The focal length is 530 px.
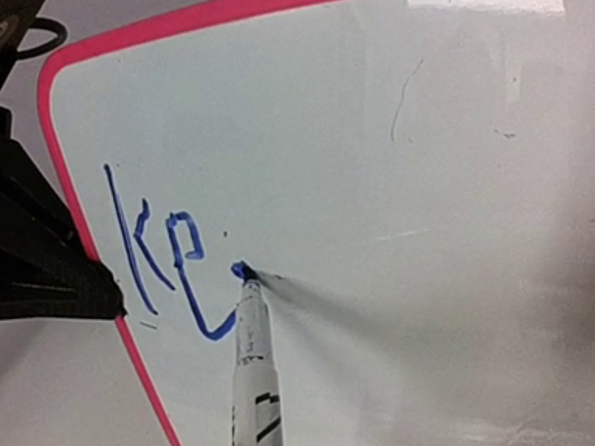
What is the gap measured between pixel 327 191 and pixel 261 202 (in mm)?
20

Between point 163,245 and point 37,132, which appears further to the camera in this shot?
point 37,132

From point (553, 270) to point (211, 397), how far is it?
0.438 feet

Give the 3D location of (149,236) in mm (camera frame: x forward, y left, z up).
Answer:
(166, 47, -4)

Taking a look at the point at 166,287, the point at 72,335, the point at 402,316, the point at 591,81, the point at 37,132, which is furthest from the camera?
the point at 37,132

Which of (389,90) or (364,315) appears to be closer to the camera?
(389,90)

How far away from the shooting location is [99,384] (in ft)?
1.379

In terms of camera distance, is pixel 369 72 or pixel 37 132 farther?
pixel 37 132

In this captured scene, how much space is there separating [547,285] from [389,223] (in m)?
0.038

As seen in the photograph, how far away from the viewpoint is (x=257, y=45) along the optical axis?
116 mm

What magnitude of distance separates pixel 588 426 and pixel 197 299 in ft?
0.397

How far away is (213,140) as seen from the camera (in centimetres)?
13.5

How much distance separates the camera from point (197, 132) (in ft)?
0.447

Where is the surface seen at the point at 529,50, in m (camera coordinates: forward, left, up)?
(0.087, -0.042, 0.031)

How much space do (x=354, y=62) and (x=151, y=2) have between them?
58.5 centimetres

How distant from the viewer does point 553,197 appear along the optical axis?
0.322 ft

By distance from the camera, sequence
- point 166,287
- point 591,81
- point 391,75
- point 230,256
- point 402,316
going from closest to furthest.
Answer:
point 591,81, point 391,75, point 402,316, point 230,256, point 166,287

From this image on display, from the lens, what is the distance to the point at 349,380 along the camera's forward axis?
15.0 cm

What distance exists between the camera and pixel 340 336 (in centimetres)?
14.4

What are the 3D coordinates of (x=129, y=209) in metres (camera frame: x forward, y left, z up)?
(0.165, 0.054, 0.004)

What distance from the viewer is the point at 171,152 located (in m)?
0.144

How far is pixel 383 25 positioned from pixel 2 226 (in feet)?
0.481

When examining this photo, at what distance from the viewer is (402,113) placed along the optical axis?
0.350 ft
